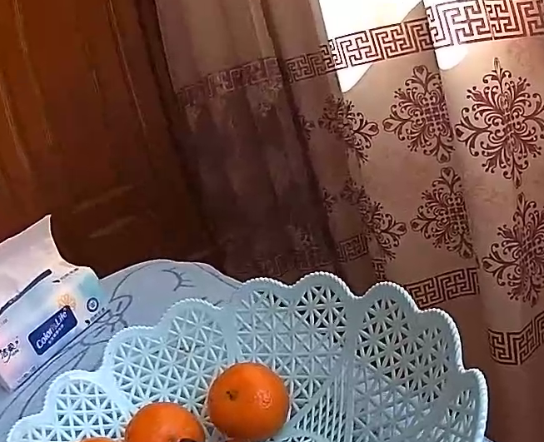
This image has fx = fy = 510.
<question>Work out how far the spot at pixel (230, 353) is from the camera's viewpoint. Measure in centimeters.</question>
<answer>27</answer>
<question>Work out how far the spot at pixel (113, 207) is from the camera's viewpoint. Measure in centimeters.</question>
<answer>139</answer>
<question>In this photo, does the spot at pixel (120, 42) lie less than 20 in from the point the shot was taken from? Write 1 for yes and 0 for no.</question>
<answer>0</answer>
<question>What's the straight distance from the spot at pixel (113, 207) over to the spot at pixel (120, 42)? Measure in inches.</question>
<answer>18</answer>
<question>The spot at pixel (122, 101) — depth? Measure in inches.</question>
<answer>54</answer>
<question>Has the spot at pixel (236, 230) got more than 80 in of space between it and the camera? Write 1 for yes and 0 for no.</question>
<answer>0</answer>
